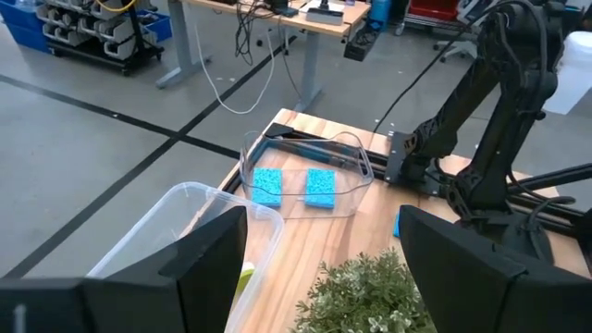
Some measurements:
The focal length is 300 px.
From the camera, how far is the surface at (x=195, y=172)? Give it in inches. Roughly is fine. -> approx. 73 in
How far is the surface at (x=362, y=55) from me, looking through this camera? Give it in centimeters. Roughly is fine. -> approx. 185 cm
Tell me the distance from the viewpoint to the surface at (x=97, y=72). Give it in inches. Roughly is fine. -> approx. 104 in
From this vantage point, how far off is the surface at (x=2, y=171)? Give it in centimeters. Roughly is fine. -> approx. 173 cm
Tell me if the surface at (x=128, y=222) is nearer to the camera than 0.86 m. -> nope
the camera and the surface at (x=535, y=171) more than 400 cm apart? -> nope
